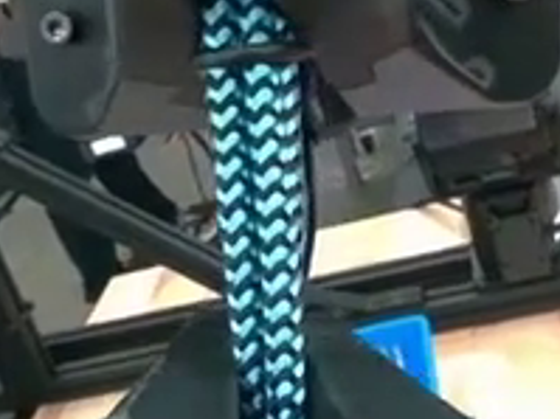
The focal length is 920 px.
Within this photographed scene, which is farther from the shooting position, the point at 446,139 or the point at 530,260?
the point at 530,260

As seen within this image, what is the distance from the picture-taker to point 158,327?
0.685 metres

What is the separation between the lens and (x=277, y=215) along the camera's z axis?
8.7 cm

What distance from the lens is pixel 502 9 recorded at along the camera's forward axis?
0.111 metres

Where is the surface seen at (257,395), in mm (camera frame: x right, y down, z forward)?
(-2, 18, 89)

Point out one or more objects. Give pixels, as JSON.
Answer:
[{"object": "teal braided cord", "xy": [237, 125]}]

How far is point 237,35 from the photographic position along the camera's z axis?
85 mm

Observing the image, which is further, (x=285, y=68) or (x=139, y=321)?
(x=139, y=321)

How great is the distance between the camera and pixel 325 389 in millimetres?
85

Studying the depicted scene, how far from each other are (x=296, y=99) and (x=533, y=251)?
51.3 centimetres

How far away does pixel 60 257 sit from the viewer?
10.419ft

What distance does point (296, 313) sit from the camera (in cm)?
8.9

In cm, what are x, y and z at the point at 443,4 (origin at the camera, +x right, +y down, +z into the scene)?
(1.9, -2.5, 11.2)

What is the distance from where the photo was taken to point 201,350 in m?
0.093

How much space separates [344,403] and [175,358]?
0.018 metres

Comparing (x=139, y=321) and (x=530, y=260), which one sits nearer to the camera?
(x=530, y=260)

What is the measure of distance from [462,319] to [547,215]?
82mm
